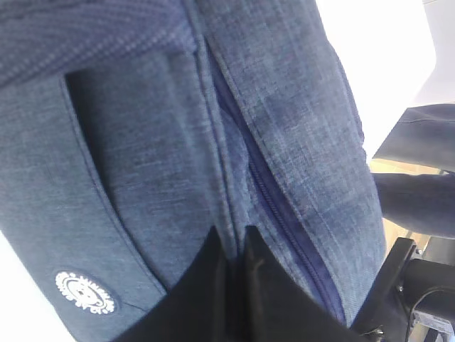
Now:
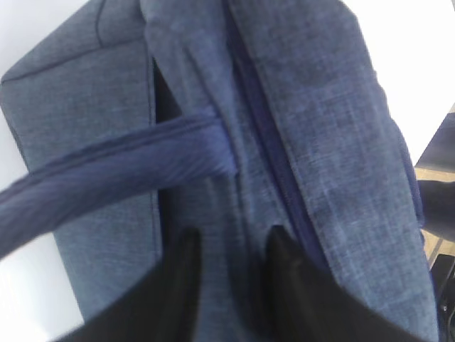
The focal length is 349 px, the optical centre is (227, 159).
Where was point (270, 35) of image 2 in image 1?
out of view
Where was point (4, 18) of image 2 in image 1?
out of view
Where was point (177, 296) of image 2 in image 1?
on the gripper
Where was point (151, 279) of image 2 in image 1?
on the gripper
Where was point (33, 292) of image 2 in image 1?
out of view
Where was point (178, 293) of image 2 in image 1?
on the gripper
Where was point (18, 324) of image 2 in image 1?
out of view
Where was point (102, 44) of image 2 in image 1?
out of view
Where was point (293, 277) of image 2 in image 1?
on the gripper
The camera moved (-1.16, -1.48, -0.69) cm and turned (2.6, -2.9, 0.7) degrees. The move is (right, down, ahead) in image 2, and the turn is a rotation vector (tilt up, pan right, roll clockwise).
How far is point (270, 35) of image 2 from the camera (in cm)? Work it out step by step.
Same point in image 1: out of view, so can't triangulate
Depth by eye: about 10.7 cm
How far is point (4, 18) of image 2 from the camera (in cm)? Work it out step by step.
Same point in image 1: out of view, so can't triangulate
Depth by eye: about 24.0 cm
